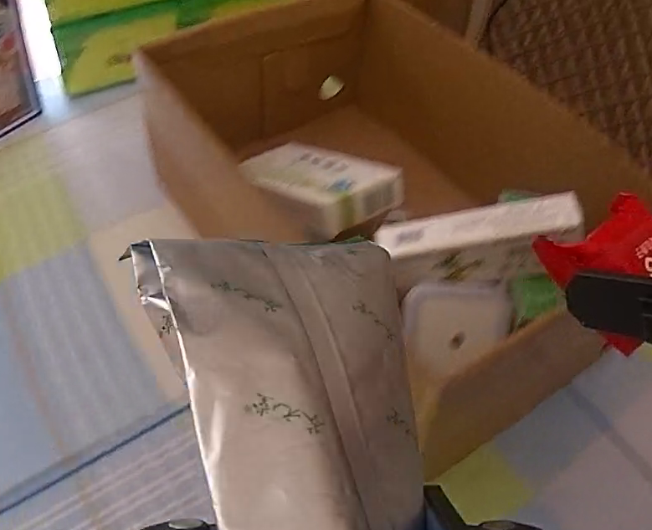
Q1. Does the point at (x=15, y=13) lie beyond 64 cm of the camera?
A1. Nope

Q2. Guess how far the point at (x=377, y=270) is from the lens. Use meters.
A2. 0.15 m

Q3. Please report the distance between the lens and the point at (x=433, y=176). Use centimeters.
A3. 53 cm

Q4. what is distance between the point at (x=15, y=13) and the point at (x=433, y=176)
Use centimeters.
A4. 41 cm

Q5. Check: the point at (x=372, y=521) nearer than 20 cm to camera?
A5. Yep

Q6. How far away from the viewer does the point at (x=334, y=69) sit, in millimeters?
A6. 543 mm

